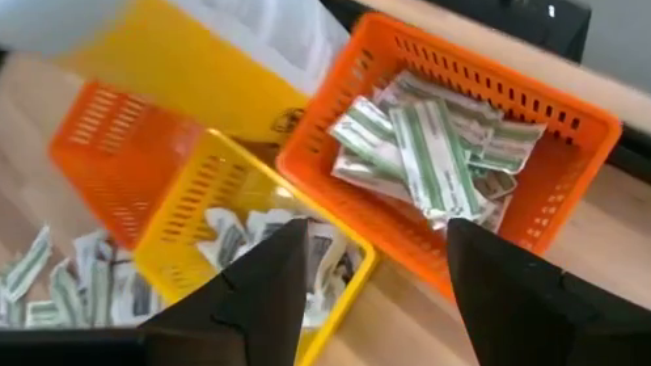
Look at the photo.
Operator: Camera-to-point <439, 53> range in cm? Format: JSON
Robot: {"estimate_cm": 23.4}
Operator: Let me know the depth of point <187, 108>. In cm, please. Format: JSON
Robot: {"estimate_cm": 22.5}
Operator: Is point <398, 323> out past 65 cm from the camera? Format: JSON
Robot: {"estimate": false}
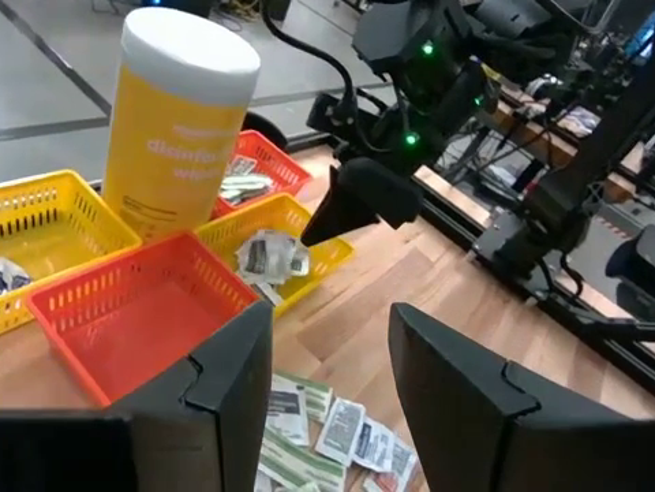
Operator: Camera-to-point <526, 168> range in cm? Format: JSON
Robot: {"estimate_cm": 278.5}
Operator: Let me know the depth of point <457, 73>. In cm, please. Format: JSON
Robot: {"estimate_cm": 34.9}
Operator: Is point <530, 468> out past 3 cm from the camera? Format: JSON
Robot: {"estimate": true}
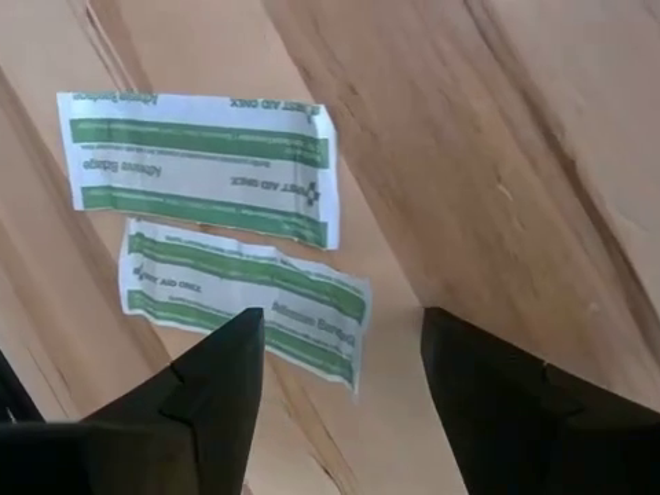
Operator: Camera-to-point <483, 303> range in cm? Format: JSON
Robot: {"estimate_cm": 10.4}
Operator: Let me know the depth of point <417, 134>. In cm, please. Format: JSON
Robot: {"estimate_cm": 9.7}
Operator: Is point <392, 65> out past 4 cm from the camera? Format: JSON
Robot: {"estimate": true}
